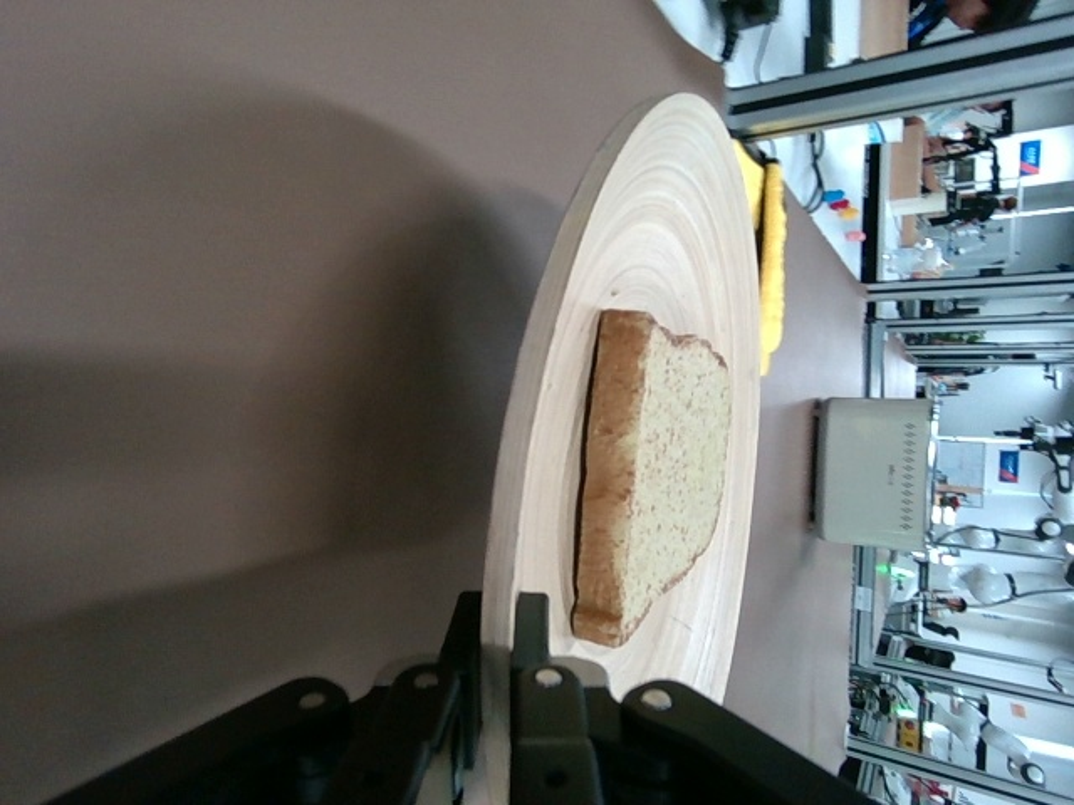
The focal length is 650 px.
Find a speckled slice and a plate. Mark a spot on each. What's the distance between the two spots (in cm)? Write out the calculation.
Speckled slice: pixel (653, 470), depth ≈ 24.0 cm
Plate: pixel (653, 218), depth ≈ 24.2 cm
Gap in the image plane ≈ 9.4 cm
Depth gap = 24.2 - 24.0 = 0.2 cm
Distance = sqrt(gap in the image plane^2 + depth gap^2) = sqrt(9.4^2 + 0.2^2) = 9.4 cm
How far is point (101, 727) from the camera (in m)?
0.174
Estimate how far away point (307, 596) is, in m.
0.230
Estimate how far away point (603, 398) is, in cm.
22.3
